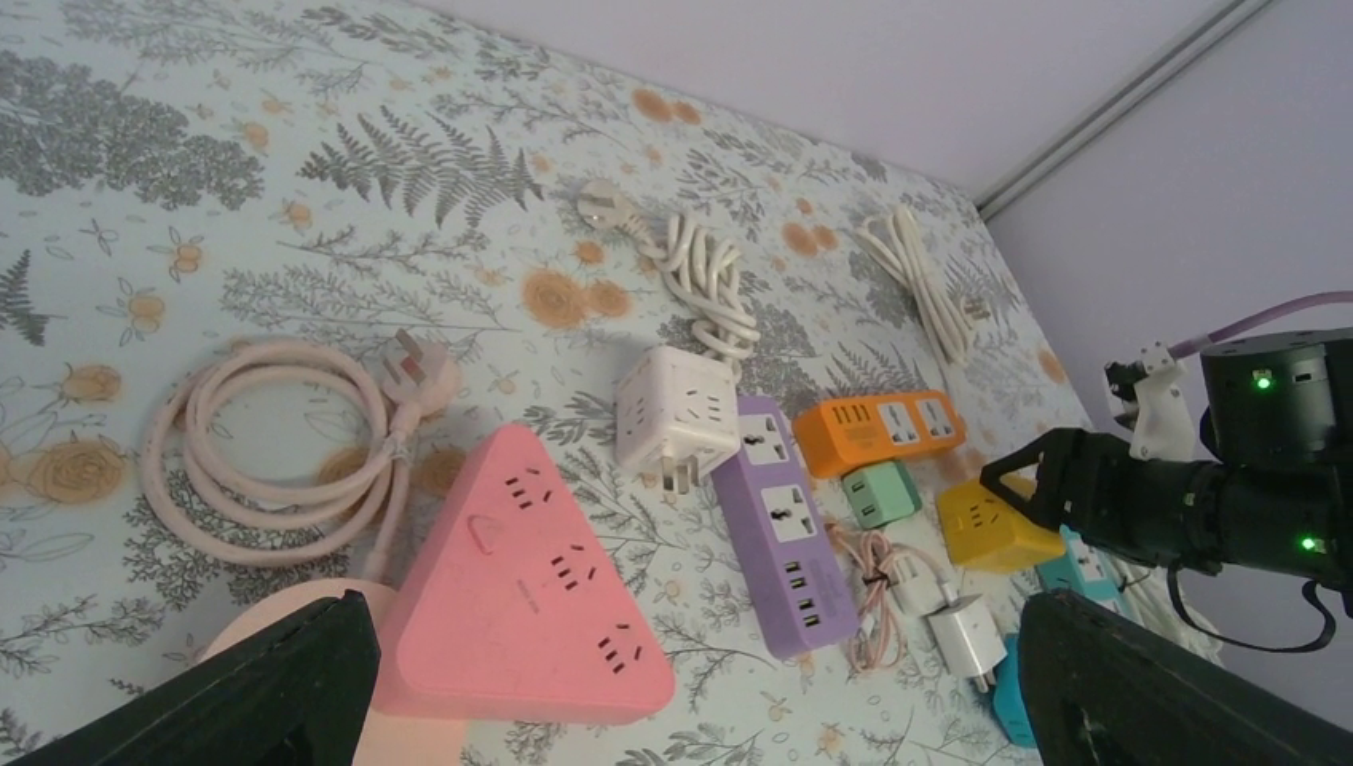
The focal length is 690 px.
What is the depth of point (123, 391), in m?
0.295
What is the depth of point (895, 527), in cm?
49.0
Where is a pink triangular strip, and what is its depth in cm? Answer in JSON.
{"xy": [527, 591], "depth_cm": 29.3}
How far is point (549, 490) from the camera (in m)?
0.332
